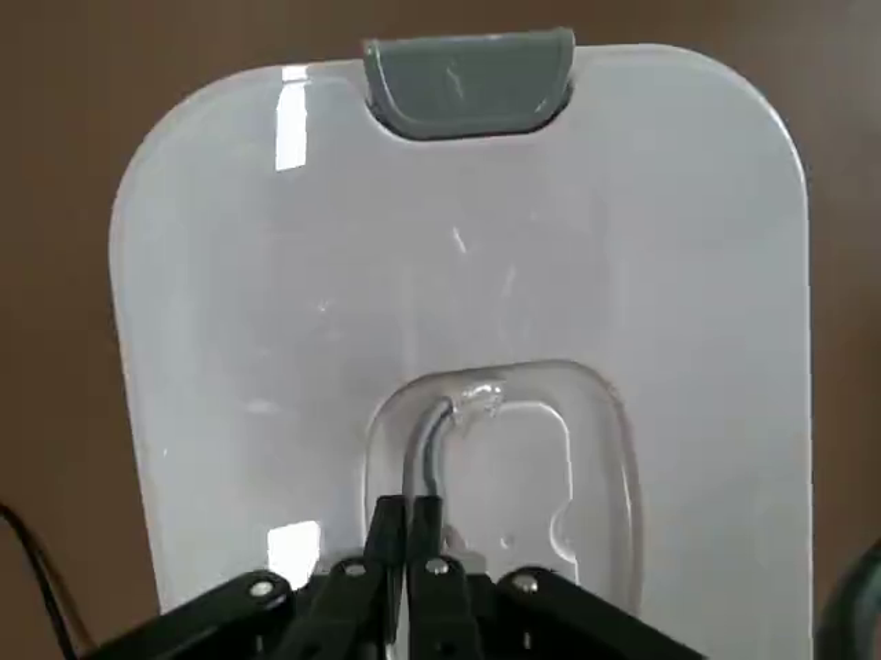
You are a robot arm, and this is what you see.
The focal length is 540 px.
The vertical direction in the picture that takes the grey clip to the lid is down.
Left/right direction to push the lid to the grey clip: left.
